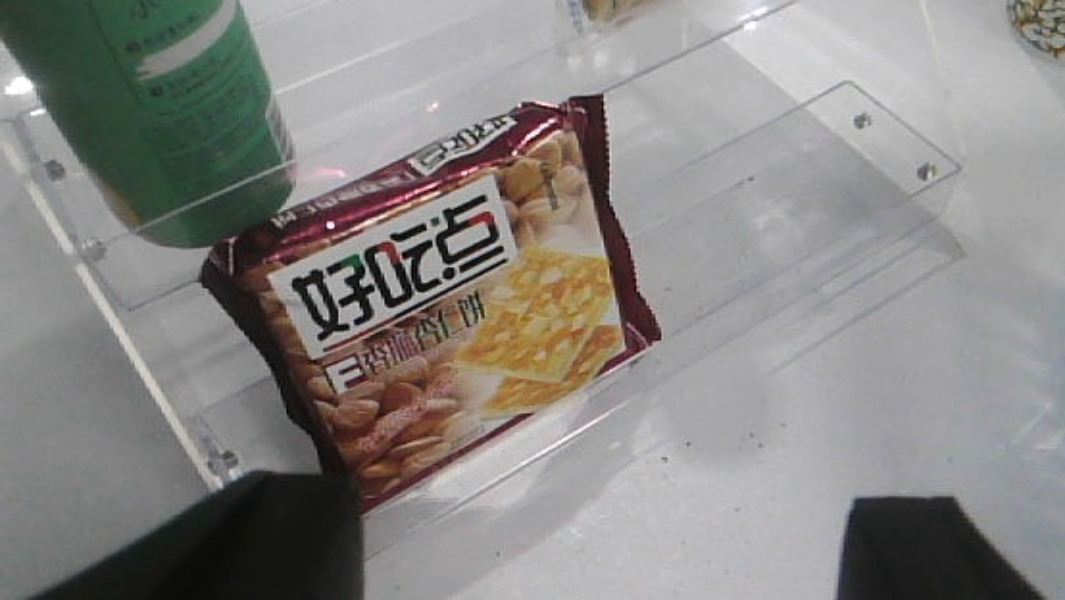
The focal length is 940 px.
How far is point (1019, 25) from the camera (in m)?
0.547
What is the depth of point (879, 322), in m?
0.435
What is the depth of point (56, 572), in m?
0.368
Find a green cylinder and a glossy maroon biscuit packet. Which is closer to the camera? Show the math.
Green cylinder: at (145, 58), depth ≈ 26.8 cm
Glossy maroon biscuit packet: at (433, 289), depth ≈ 32.4 cm
Comparison: 26.8 < 32.4
Closer to the camera: green cylinder
